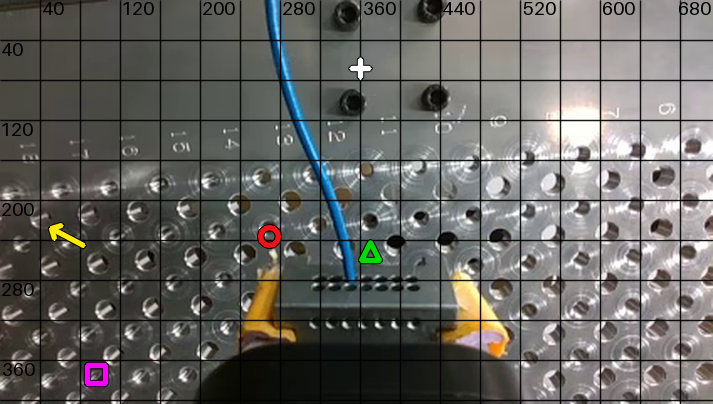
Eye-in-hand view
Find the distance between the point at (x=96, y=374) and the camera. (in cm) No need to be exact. 21 centimeters
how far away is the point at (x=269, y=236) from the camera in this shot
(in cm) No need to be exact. 20 centimeters
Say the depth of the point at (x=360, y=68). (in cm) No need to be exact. 19 centimeters
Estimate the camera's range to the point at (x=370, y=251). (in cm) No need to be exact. 20 centimeters
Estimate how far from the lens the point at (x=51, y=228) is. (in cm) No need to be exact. 20 centimeters
